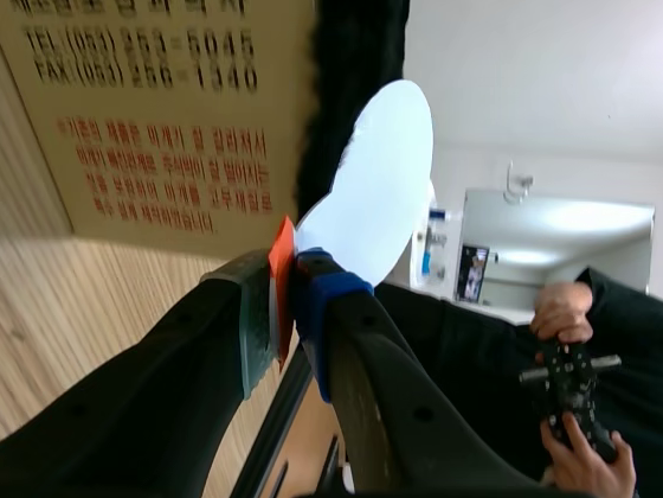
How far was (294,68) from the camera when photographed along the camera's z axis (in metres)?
0.113

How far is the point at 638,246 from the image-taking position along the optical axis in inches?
93.11

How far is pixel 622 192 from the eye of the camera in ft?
7.543

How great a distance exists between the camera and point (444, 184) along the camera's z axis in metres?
2.569

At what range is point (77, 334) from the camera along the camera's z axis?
0.608ft

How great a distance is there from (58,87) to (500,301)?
3044 mm

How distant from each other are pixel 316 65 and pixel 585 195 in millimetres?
2604

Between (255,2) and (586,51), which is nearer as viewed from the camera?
(255,2)

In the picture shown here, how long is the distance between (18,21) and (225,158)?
69 mm

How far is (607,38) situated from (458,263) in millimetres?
1408

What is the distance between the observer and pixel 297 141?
12.3cm

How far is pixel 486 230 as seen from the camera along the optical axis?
104.56 inches

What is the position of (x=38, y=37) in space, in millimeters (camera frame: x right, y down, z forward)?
(-83, -60, 130)

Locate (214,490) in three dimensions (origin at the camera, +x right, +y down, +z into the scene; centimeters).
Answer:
(-8.3, 17.2, 32.7)

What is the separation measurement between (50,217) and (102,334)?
60 mm

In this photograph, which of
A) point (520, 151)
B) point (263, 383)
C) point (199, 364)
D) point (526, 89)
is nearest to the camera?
point (199, 364)

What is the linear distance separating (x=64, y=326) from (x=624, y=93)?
203.4cm

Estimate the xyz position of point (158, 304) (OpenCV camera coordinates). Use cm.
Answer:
(-8.7, 2.8, 23.3)

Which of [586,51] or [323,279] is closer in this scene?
[323,279]

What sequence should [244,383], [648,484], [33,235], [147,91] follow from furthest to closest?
1. [648,484]
2. [33,235]
3. [147,91]
4. [244,383]

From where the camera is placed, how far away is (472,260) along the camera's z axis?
2.754m

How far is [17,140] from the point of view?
0.149 meters

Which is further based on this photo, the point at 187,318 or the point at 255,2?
the point at 255,2
